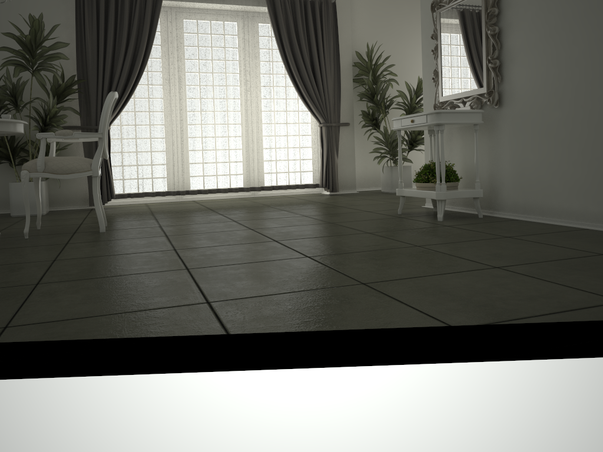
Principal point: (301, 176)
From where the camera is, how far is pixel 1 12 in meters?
5.82

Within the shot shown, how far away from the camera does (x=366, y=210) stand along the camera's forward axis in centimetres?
469

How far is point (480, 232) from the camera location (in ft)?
10.4

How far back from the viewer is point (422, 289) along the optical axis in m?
1.85

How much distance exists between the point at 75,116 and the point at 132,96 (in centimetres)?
69

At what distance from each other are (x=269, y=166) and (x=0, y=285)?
4.69m

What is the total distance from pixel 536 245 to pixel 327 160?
4.24 m

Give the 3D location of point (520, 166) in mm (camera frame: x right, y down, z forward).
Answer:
(1557, -71, 3701)

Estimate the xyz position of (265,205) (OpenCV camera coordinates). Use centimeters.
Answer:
(-39, 31, 564)

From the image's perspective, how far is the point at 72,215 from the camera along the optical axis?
5265 millimetres

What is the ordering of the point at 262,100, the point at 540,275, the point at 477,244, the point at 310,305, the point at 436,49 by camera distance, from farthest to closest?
the point at 262,100
the point at 436,49
the point at 477,244
the point at 540,275
the point at 310,305

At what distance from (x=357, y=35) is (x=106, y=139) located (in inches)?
176

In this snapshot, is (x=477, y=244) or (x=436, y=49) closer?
(x=477, y=244)

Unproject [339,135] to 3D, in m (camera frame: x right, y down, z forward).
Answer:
(0.51, -0.56, 7.00)

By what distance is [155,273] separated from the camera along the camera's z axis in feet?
7.49

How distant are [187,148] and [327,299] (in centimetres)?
503

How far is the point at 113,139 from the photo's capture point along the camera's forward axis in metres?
6.14

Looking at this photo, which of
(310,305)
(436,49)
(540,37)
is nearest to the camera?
(310,305)

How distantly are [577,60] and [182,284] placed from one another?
270 cm

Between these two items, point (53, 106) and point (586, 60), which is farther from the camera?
point (53, 106)

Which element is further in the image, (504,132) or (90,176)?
(90,176)

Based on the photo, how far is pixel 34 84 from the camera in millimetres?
5941

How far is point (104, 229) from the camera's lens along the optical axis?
151 inches
